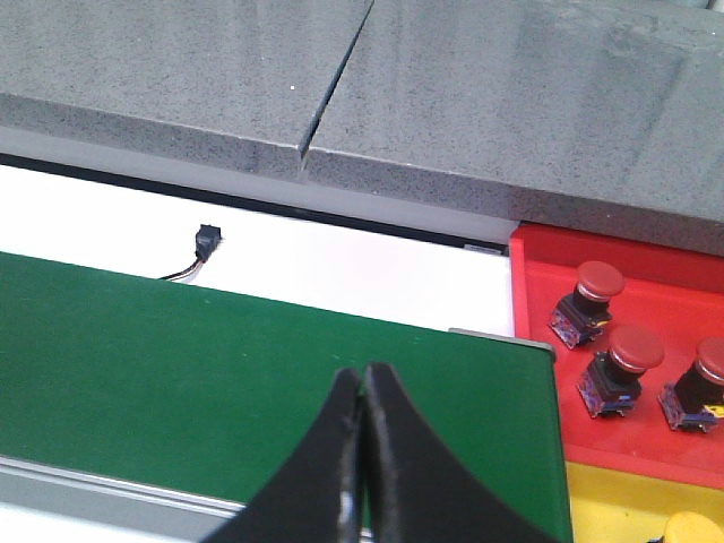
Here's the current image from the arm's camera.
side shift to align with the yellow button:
18.1 centimetres to the right
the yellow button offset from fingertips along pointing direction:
14.6 centimetres
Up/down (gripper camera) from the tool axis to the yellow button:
down
